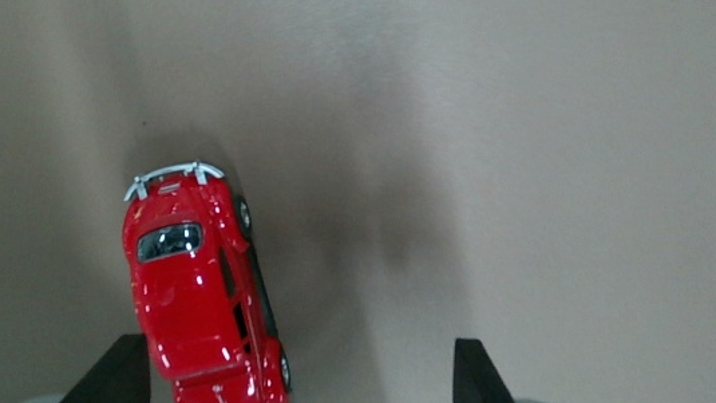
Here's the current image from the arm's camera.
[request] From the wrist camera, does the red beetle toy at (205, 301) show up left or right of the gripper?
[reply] left
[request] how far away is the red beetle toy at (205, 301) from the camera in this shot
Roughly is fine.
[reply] approx. 18 centimeters
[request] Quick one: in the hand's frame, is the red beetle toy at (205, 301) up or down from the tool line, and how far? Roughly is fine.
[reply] up by 1 centimeter
